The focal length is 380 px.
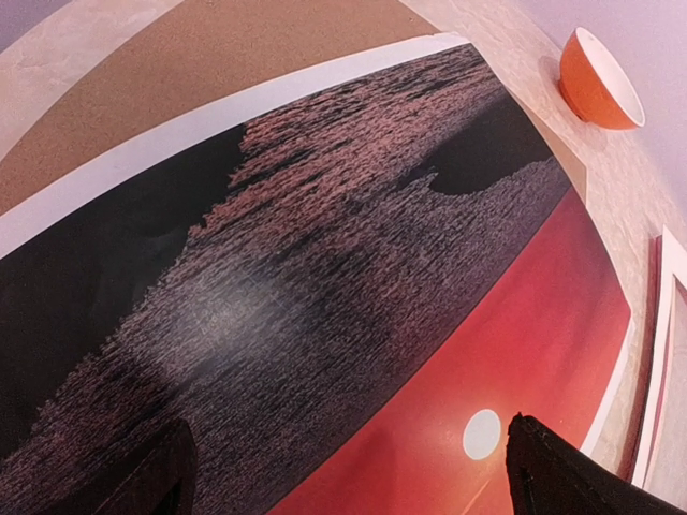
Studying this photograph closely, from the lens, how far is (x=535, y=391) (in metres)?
0.184

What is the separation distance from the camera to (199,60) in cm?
15.7

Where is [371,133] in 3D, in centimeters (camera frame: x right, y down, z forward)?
(1.4, -6.3, 18.5)

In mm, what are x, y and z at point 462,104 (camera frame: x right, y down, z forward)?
(76, -100, 225)

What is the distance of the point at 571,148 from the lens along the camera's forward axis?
0.289 metres

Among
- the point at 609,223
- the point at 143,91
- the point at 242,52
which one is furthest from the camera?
the point at 609,223

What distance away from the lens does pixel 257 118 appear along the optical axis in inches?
6.33

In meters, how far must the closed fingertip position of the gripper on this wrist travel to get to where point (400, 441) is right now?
0.062

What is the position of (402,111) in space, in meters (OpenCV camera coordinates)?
(0.032, -0.082, 0.199)

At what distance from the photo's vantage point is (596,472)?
2.29 inches

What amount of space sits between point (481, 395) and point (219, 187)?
0.152 meters

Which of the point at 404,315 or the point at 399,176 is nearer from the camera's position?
the point at 404,315

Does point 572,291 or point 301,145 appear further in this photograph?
point 572,291

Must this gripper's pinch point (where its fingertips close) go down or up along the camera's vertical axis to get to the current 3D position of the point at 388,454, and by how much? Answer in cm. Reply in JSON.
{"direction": "down", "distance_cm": 3.0}

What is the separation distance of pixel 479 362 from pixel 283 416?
0.098m

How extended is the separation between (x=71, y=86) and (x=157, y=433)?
0.153 m

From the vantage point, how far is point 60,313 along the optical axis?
106 millimetres

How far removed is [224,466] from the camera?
117mm

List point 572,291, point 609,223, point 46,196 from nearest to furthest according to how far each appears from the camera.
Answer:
point 46,196 → point 572,291 → point 609,223

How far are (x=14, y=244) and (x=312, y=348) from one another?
12.4 cm

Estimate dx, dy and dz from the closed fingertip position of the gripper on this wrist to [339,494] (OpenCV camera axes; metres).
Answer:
(-0.003, 0.042, 0.035)

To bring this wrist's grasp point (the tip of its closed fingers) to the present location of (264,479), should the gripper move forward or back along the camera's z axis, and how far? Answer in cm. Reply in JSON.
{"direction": "forward", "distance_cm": 2.6}

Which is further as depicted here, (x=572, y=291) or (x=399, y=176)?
(x=572, y=291)

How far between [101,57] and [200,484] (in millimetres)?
191

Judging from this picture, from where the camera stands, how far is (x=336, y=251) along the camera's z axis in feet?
0.520

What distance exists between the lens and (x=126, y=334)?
0.116 metres

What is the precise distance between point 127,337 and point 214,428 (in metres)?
0.044
